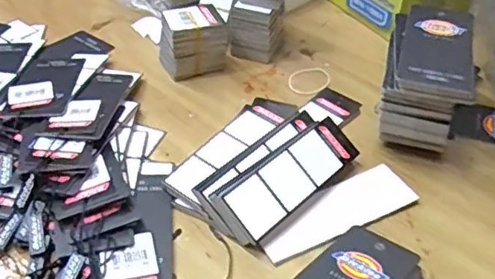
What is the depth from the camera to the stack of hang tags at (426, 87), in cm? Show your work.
Opposite edges: (442, 9), (417, 148)
True span parallel to the image plane ≈ 11.3 cm
Span in pixels = √((442 − 417)² + (148 − 9)²) = 141 px
Focal length ≈ 560 px
Distance from the camera = focal length × true span / span in pixels = 560 × 11.3 / 141 = 44.9 cm
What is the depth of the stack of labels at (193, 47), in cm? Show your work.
Opposite edges: (193, 5), (193, 77)
True span parallel to the image plane ≈ 6.5 cm
Span in pixels = 77 − 5 = 72 px
Distance from the camera = focal length × true span / span in pixels = 560 × 6.5 / 72 = 50.6 cm
